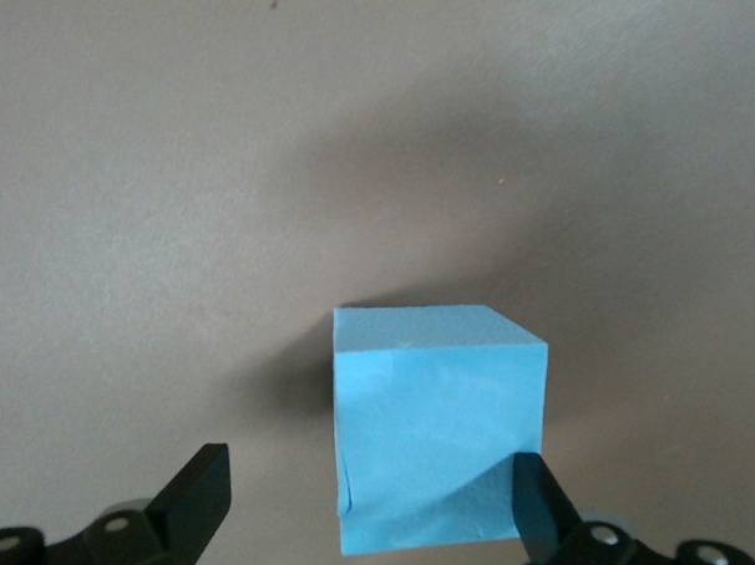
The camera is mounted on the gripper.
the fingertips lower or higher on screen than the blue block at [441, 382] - Lower.
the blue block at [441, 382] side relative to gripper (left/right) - Right.
